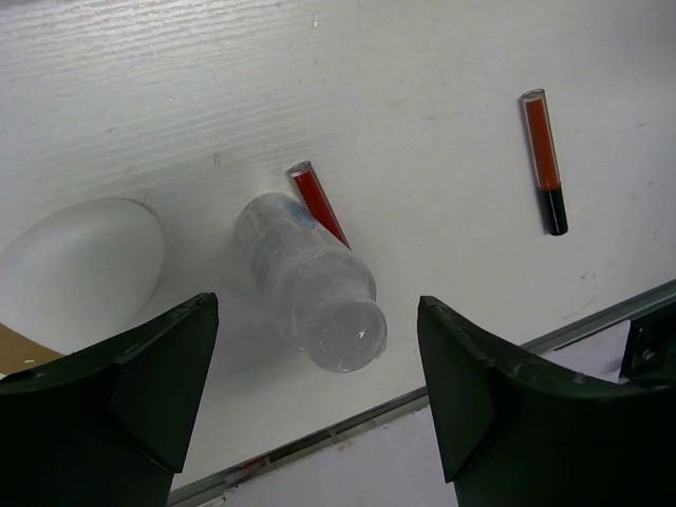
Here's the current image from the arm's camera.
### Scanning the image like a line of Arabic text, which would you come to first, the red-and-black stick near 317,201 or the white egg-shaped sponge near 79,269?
the red-and-black stick

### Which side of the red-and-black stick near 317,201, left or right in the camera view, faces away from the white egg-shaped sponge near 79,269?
right

